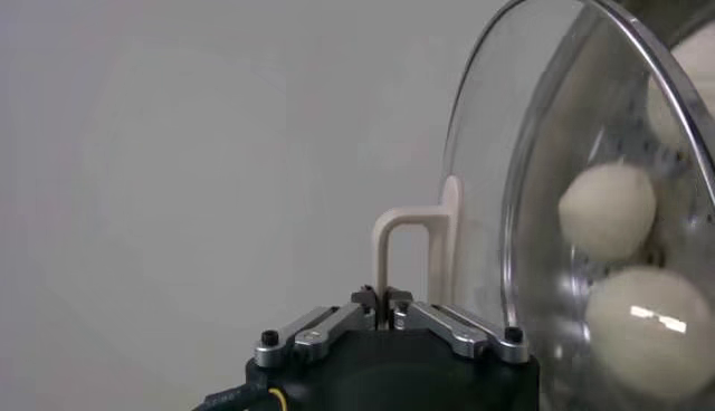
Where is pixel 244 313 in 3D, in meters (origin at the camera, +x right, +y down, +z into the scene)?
(-0.173, 0.154, 0.540)

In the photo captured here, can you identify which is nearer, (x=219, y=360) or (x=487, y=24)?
(x=487, y=24)

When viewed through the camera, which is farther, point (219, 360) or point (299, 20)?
point (219, 360)

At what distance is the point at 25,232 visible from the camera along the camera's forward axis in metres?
0.532

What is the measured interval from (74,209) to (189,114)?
221mm

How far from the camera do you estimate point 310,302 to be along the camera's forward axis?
0.537m

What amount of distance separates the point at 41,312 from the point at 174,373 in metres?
0.216

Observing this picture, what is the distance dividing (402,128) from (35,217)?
550 millimetres

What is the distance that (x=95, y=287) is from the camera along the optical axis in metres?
0.538

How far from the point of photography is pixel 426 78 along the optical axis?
51.2 cm

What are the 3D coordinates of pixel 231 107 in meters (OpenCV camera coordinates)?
(-0.183, -0.143, 0.517)

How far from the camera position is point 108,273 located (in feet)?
1.760

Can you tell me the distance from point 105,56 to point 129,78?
1.78 inches

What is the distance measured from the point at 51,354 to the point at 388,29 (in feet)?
2.253

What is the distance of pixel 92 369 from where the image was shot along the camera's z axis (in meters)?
0.549

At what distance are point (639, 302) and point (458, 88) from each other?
366 millimetres

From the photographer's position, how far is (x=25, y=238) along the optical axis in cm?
53.2

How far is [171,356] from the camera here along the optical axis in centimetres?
54.9

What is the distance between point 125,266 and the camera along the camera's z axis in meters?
0.536

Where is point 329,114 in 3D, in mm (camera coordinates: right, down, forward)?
(-45, -133, 515)
